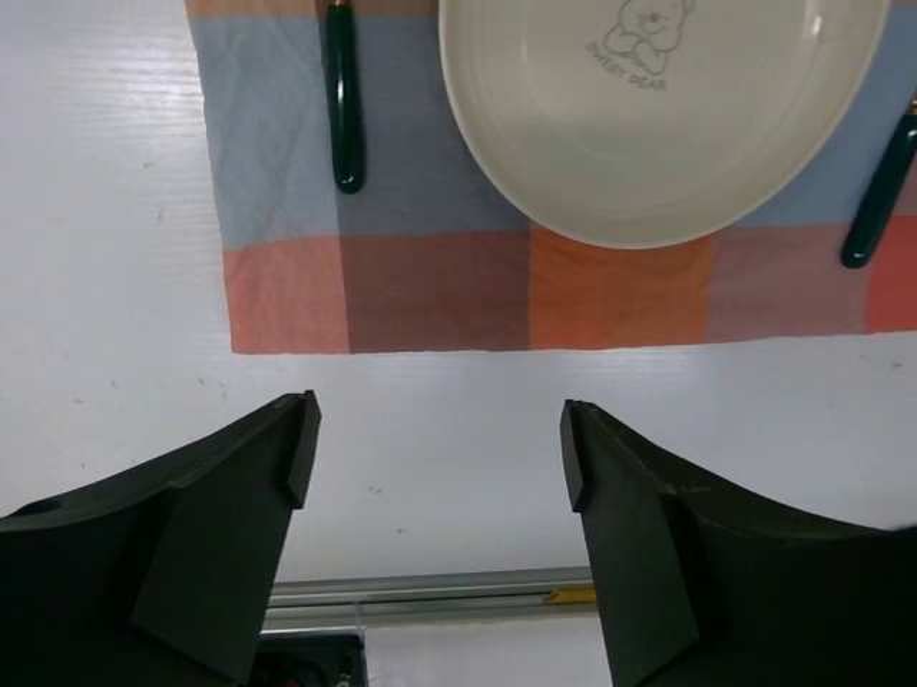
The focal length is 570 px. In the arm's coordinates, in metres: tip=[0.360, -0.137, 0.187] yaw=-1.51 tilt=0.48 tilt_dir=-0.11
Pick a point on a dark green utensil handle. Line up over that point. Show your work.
Dark green utensil handle: pixel (341, 75)
Where the gripper would land: (423, 254)
Error right in the picture ≈ -0.036 m
Error up in the picture ≈ 0.087 m
Picture right, in the arm's axes = (cos(yaw), sin(yaw)) = (cos(-1.51), sin(-1.51)) = (0.061, -0.998)
Picture up, in the arm's axes = (-sin(yaw), cos(yaw)) = (0.998, 0.061)
Move = error right × picture right + error up × picture up = -0.036 × (0.061, -0.998) + 0.087 × (0.998, 0.061) = (0.085, 0.041) m
Target = tip + move = (0.360, -0.137) + (0.085, 0.041) = (0.445, -0.096) m
Length of the move = √(0.085² + 0.041²) = 0.094 m
Lined up before the move (within 0.02 m)? 0.094 ≥ 0.02, so no
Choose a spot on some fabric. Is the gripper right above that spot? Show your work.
Fabric: pixel (424, 261)
Where the gripper would land: (423, 254)
Error right in the picture ≈ 0.001 m
Error up in the picture ≈ -0.004 m
Picture right, in the arm's axes = (cos(yaw), sin(yaw)) = (cos(-1.51), sin(-1.51)) = (0.061, -0.998)
Picture up, in the arm's axes = (-sin(yaw), cos(yaw)) = (0.998, 0.061)
Move = error right × picture right + error up × picture up = 0.001 × (0.061, -0.998) + (-0.004) × (0.998, 0.061) = (-0.004, -0.001) m
Target = tip + move = (0.360, -0.137) + (-0.004, -0.001) = (0.356, -0.138) m
Length of the move = √((-0.004)² + (-0.001)²) = 0.004 m
Lined up (within 0.02 m)? 0.004 < 0.02, so yes
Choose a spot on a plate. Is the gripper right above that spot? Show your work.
Plate: pixel (635, 122)
Where the gripper would land: (423, 254)
Error right in the picture ≈ 0.107 m
Error up in the picture ≈ 0.068 m
Picture right, in the arm's axes = (cos(yaw), sin(yaw)) = (cos(-1.51), sin(-1.51)) = (0.061, -0.998)
Picture up, in the arm's axes = (-sin(yaw), cos(yaw)) = (0.998, 0.061)
Move = error right × picture right + error up × picture up = 0.107 × (0.061, -0.998) + 0.068 × (0.998, 0.061) = (0.074, -0.103) m
Target = tip + move = (0.360, -0.137) + (0.074, -0.103) = (0.434, -0.240) m
Length of the move = √(0.074² + (-0.103)²) = 0.127 m
Lined up (within 0.02 m)? 0.127 ≥ 0.02, so no
